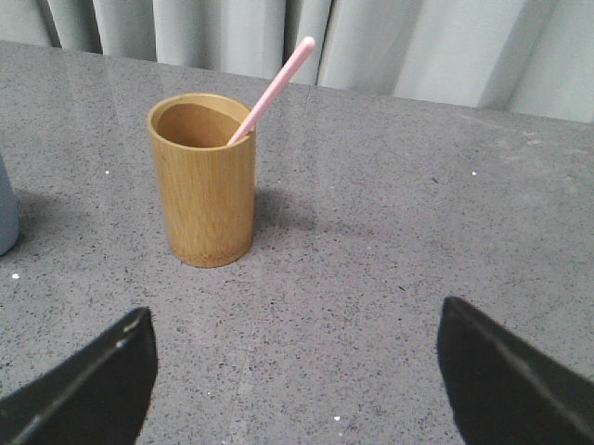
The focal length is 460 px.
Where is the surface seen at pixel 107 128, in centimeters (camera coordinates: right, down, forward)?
(-22.3, -10.0, 55.0)

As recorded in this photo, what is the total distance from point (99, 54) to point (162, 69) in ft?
0.341

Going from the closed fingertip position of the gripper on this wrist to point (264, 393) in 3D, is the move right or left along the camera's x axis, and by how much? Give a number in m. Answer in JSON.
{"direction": "left", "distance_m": 0.024}

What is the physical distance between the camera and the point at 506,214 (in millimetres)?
497

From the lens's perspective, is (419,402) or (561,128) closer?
(419,402)

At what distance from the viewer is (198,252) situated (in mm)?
392

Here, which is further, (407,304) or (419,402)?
(407,304)

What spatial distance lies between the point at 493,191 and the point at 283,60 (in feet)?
1.152

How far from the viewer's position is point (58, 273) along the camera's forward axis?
0.388m

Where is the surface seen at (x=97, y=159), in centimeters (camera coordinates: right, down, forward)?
(-21.5, -5.7, 50.4)

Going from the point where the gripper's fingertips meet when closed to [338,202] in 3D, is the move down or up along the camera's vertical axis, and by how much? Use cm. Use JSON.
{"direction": "up", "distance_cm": 4.2}

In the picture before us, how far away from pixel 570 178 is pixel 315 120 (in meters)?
0.320

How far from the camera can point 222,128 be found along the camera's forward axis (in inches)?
15.04

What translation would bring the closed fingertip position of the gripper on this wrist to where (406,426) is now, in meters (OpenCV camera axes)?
(0.075, 0.117, 0.203)

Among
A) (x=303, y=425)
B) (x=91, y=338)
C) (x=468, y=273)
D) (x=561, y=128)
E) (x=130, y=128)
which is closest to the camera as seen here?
(x=303, y=425)

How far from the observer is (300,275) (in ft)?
1.342

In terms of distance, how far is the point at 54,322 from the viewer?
13.97 inches

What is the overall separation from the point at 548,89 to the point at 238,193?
0.540m

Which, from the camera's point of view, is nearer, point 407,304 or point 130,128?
point 407,304

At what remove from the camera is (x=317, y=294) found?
15.56 inches

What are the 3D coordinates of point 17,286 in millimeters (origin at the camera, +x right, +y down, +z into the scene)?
(-226, 61, 376)

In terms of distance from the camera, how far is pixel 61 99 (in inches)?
23.01

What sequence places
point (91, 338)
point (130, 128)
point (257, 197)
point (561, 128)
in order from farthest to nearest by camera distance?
point (561, 128)
point (130, 128)
point (257, 197)
point (91, 338)

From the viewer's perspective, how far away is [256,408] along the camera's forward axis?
1.048ft

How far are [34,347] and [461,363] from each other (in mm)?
336

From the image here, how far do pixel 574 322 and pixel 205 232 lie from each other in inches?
12.81

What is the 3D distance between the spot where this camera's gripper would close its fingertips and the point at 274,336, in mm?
255
